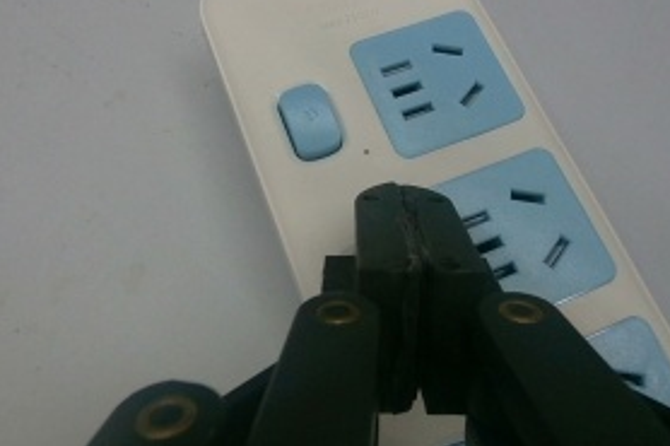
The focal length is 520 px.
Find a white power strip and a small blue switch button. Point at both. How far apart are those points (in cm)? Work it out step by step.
White power strip: at (381, 92), depth ≈ 12.6 cm
Small blue switch button: at (307, 104), depth ≈ 12.2 cm
Offset across the image ≈ 1.8 cm
Depth offset = 12.6 - 12.2 = 0.4 cm
Distance = √(offset across the image² + depth offset²) = √(1.8² + 0.4²) = 1.8 cm
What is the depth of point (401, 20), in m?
0.134
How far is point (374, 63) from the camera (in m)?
0.129
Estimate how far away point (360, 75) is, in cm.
12.7
